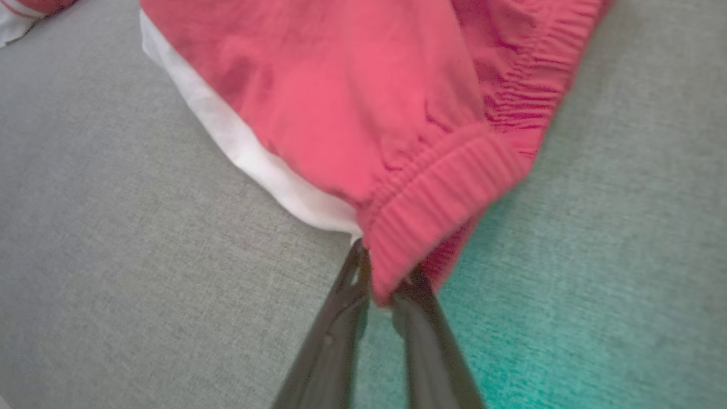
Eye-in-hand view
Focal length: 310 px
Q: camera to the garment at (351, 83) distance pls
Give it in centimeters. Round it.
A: around 11 cm
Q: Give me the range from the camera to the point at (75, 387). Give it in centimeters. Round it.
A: around 14 cm
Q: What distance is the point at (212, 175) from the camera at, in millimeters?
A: around 153 mm
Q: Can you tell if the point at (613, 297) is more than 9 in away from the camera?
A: no
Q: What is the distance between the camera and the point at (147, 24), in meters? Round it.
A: around 0.15 m
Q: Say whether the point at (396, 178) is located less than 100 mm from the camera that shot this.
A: yes
